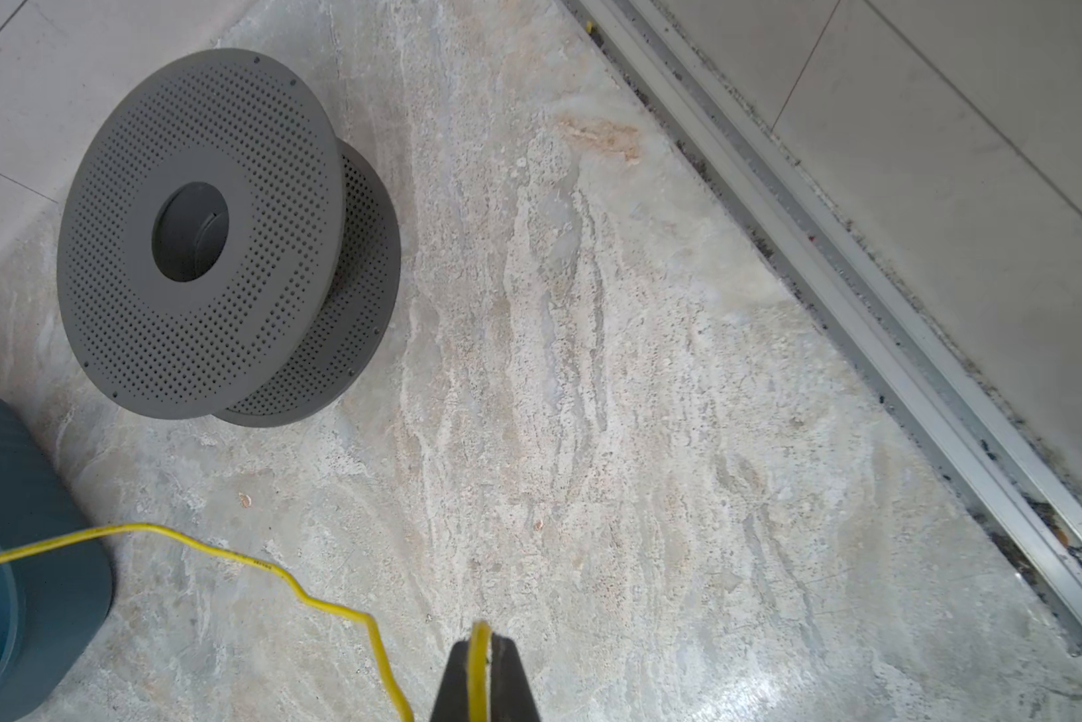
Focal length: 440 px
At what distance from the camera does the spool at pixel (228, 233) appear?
245 millimeters
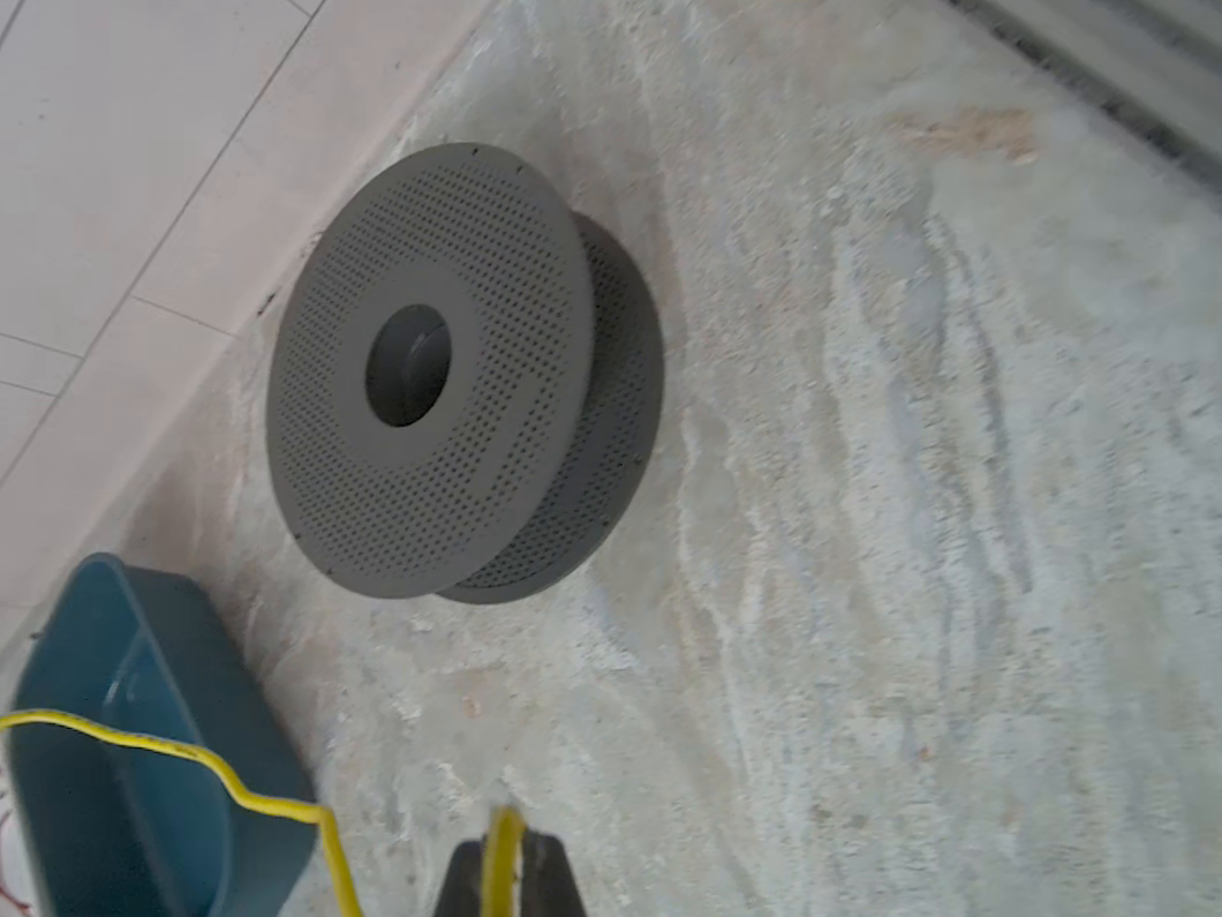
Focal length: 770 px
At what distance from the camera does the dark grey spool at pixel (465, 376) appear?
336 millimeters
